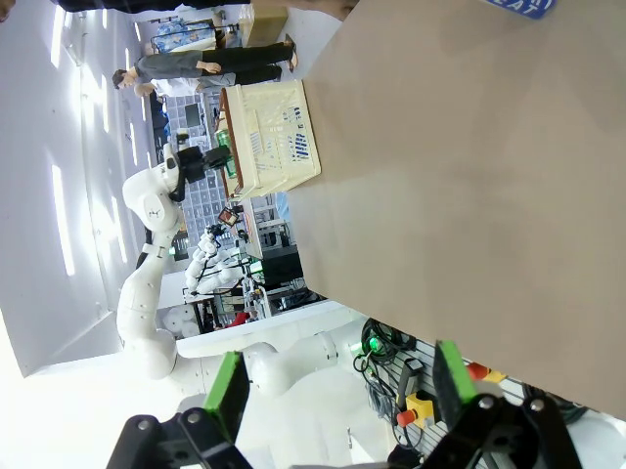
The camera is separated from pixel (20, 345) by 1.60 m.
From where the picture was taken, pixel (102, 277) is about 3.45 m away.
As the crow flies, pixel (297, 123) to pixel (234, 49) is 2.79 m.
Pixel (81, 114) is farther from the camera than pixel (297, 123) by 2.76 m.
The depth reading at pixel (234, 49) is 3.00 m.
